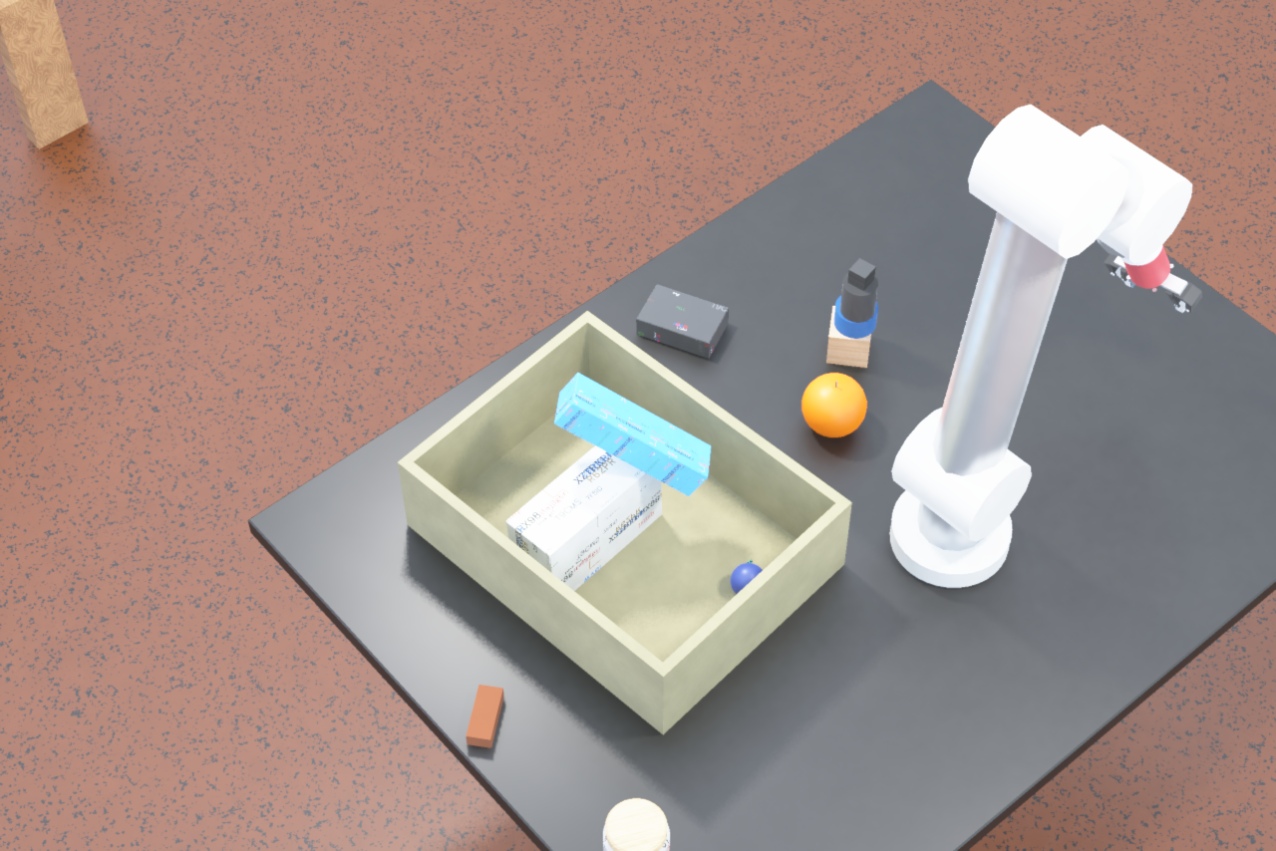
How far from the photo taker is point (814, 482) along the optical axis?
2.409 metres

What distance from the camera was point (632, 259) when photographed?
12.154 feet

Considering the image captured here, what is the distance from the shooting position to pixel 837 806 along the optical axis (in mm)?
2303

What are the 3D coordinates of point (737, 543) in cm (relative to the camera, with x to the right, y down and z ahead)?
(11.3, 13.4, 250.2)

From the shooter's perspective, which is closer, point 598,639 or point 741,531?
point 598,639

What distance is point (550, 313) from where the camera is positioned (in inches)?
143.05

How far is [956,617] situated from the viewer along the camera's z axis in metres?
2.444

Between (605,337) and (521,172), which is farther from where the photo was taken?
(521,172)

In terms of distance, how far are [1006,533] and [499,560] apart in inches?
22.37

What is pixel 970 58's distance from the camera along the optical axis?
3996 mm

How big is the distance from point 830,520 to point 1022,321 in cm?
33.3

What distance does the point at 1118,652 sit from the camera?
7.925 feet

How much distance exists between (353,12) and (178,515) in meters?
1.151

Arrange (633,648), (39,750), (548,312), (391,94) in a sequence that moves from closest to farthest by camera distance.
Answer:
(633,648)
(39,750)
(548,312)
(391,94)

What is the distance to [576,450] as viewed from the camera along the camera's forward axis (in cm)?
258.4

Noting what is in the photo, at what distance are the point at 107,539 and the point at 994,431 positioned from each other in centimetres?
159.8

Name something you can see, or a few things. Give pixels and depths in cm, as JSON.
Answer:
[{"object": "cylinder", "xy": [858, 301], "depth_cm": 257.3}]

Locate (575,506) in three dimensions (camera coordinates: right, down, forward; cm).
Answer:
(-6.8, 8.9, 240.8)
